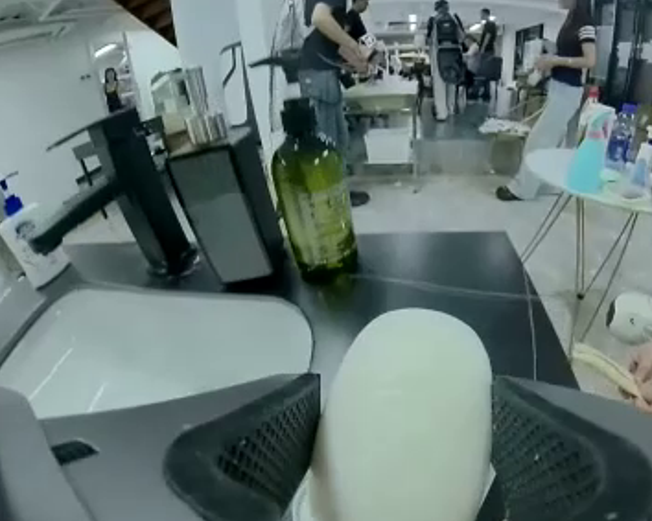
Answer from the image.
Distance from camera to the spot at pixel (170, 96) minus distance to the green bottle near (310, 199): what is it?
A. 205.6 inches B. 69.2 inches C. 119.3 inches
C.

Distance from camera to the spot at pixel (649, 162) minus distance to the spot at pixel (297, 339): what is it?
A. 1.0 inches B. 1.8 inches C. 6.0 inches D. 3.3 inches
C.

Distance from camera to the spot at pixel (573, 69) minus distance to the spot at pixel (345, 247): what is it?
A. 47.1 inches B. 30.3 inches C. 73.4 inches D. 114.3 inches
B.

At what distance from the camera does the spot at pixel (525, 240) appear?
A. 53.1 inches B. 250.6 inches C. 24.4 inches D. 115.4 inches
A.

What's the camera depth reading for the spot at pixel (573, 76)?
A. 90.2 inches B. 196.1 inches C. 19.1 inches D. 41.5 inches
D.

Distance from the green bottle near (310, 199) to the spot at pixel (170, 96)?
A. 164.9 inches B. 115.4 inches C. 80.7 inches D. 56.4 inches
A.

